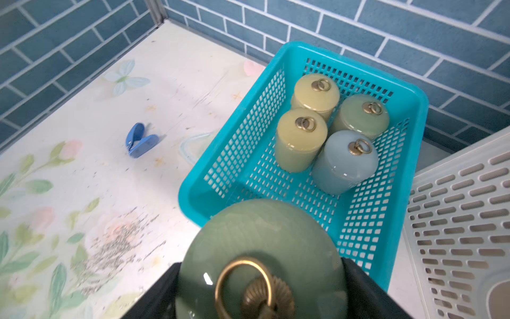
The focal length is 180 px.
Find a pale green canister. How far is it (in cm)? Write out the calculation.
Pixel: (361, 116)
Opposite edges: (358, 132), (364, 94)
Size in pixels = √((364 - 358)² + (132 - 94)²) = 38 px
Real size ≈ 7.0 cm
Depth = focal length × real size / size in pixels = 180 × 7.0 / 38 = 33.2 cm
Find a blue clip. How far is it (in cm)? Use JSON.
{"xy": [142, 143], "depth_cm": 35.6}
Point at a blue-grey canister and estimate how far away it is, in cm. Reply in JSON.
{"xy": [344, 163], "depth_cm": 27.0}
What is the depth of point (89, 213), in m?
0.325
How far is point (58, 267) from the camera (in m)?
0.291
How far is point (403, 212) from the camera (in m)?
0.225
